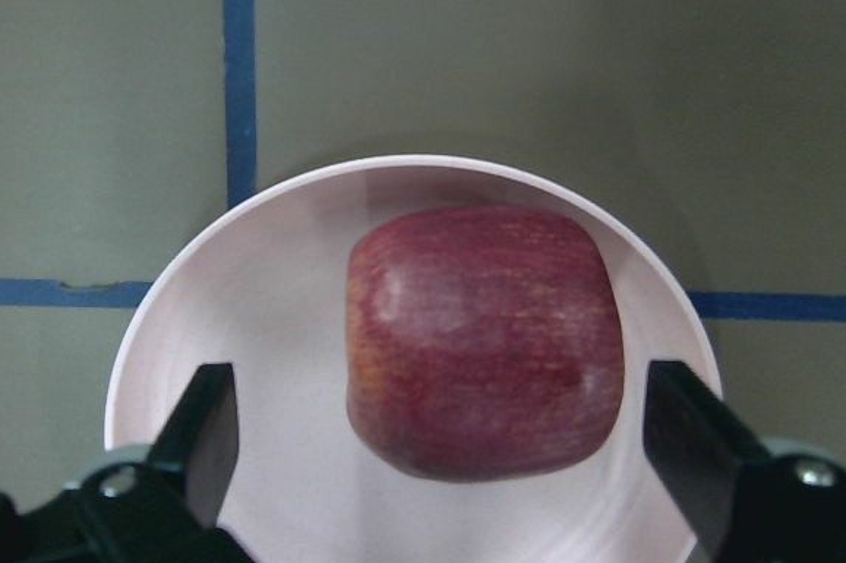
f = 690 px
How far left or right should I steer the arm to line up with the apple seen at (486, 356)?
0.4 inches to the right.
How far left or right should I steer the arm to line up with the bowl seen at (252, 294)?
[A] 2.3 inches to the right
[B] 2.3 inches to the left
B
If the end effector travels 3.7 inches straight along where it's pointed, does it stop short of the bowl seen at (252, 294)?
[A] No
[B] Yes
A
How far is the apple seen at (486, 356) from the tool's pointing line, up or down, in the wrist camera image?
0.3 inches up.
